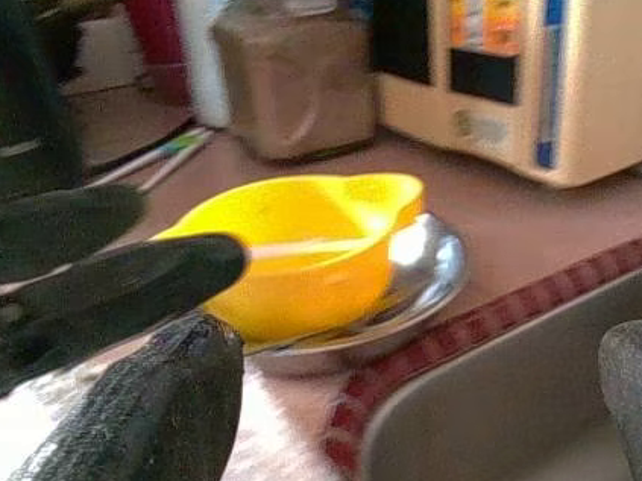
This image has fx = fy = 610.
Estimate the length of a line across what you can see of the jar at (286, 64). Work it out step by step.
Real size ≈ 12.0 cm
Endpoints: (223, 70), (367, 58)
Apparent size = √((367 - 223)² + (70 - 58)²) = 144 px
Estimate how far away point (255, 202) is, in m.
0.333
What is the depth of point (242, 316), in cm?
26.4
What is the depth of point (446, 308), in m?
0.327
